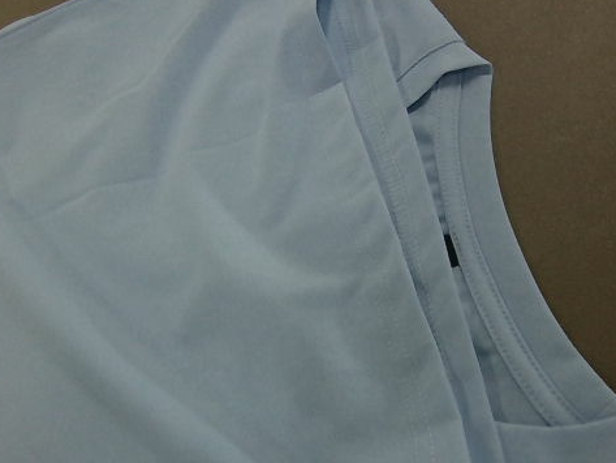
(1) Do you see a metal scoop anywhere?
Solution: No
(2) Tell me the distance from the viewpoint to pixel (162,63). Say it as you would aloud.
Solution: Thirty-seven centimetres
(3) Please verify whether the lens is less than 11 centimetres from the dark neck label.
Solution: No
